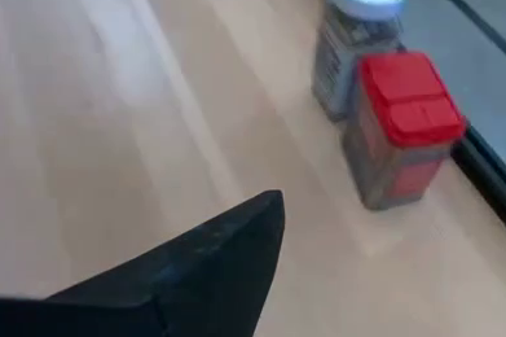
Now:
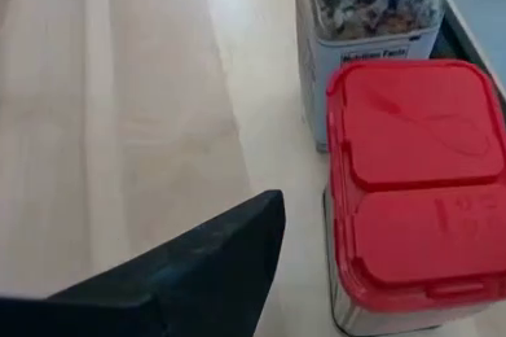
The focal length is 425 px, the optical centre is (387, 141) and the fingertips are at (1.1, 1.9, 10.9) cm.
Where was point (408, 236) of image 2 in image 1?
[411, 118]
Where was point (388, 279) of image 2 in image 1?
[407, 133]
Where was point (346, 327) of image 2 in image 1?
[369, 202]
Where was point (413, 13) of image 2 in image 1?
[389, 33]
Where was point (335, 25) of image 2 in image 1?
[355, 39]
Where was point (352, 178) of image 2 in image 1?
[382, 102]
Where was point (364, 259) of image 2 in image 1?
[397, 124]
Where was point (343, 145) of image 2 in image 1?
[375, 90]
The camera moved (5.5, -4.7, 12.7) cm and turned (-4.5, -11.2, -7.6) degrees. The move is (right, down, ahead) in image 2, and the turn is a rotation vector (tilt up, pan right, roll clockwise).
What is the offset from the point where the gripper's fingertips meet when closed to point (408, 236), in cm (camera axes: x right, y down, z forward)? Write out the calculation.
Match in image 1: (411, 118)
Lens distortion: small
With the camera's turn undone = (411, 118) rotated by (4.5, 11.2, 7.6) degrees = (502, 92)
Parallax in y = 92 − 236 = -144 px
Pixels from centre = 92 − 141 = -49 px
Depth = (focal length × move down − pixels from centre × move ahead) ÷ parallax = (425 × (-4.7) − (-49) × 12.7) ÷ (-144) = (-1997.5 − (-622.3)) ÷ (-144) = -1375.2 ÷ (-144) = 9.6 cm
Right of the camera = (x − centre x) × depth ÷ focal length = (408 − 387) × 9.6 ÷ 425 = 0.5 cm
Down from the camera = (y − centre y) × depth ÷ focal length = (236 − 141) × 9.6 ÷ 425 = 2.1 cm
From the fingertips = (right, down, depth) − fingertips = (0.5, 2.1, 9.6) − (1.1, 1.9, 10.9) = (-0.6, 0.2, -1.3) cm
Between the fingers? yes
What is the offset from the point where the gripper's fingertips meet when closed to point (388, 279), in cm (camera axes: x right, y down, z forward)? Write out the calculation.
Match in image 1: (407, 133)
Lens distortion: small
With the camera's turn undone = (407, 133) rotated by (4.5, 11.2, 7.6) degrees = (495, 107)
Parallax in y = 107 − 279 = -172 px
Pixels from centre = 107 − 141 = -34 px
Depth = (focal length × move down − pixels from centre × move ahead) ÷ parallax = (425 × (-4.7) − (-34) × 12.7) ÷ (-172) = (-1997.5 − (-431.8)) ÷ (-172) = -1565.7 ÷ (-172) = 9.1 cm
Right of the camera = (x − centre x) × depth ÷ focal length = (388 − 387) × 9.1 ÷ 425 = 0.0 cm
Down from the camera = (y − centre y) × depth ÷ focal length = (279 − 141) × 9.1 ÷ 425 = 3.0 cm
From the fingertips = (right, down, depth) − fingertips = (0.0, 3.0, 9.1) − (1.1, 1.9, 10.9) = (-1.1, 1.1, -1.8) cm
Between the fingers? yes
